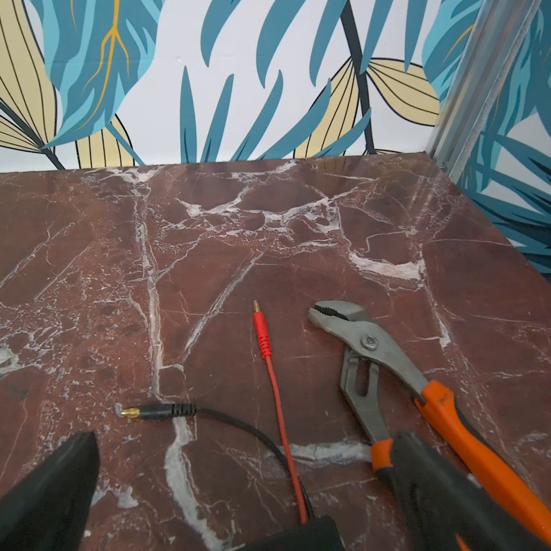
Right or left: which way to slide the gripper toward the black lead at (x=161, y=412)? Left.
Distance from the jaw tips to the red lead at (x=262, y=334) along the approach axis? 12.1 cm.
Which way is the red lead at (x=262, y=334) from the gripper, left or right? Right.
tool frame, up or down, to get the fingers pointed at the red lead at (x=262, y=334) Down.
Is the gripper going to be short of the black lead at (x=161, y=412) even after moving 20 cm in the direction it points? No.
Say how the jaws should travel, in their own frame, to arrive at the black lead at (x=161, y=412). Left: 5.1 cm / down: 7.0 cm / forward: 7.2 cm.
